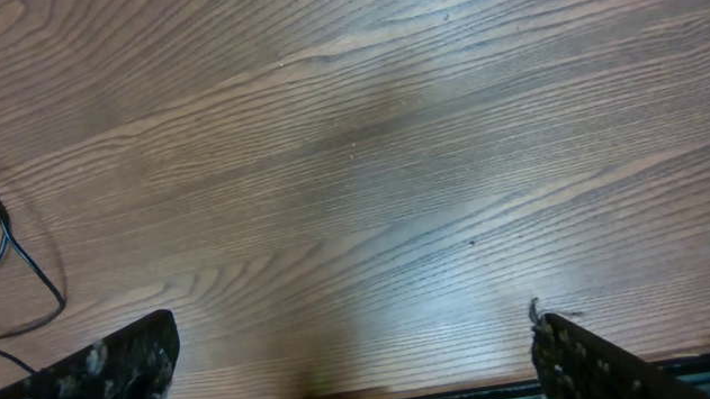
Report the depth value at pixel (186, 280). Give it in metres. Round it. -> 0.39 metres from the camera.
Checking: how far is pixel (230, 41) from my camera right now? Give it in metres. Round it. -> The depth is 0.30 metres.
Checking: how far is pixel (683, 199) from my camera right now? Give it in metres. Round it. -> Pixel (683, 199) sits about 0.29 metres away.
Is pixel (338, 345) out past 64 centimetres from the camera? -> No.
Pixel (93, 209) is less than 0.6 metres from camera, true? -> Yes.
